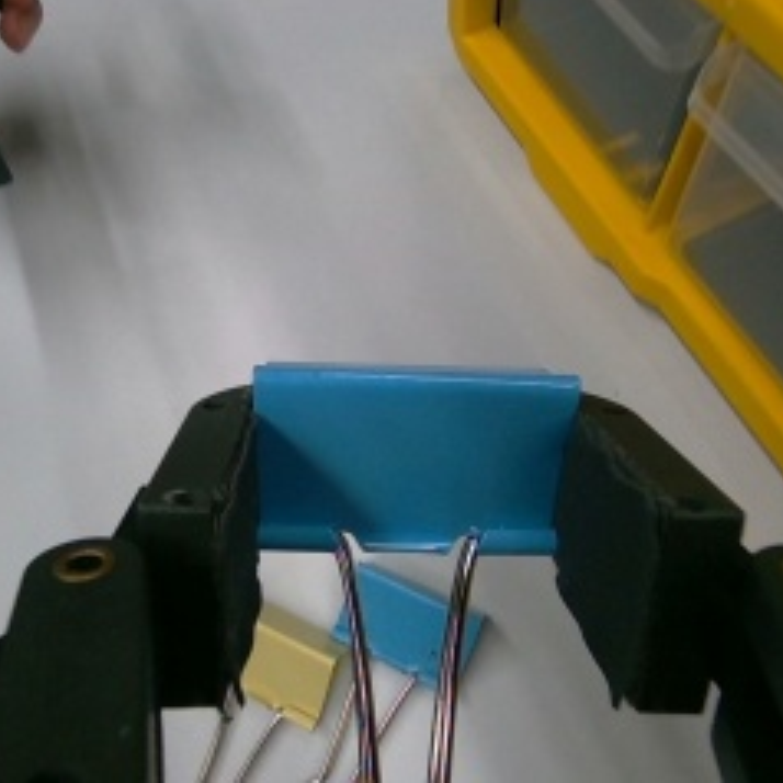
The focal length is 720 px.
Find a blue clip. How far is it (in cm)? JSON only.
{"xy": [409, 455], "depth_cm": 8.4}
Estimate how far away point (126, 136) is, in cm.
33.9
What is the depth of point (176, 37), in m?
0.364
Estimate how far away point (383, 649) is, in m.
0.219
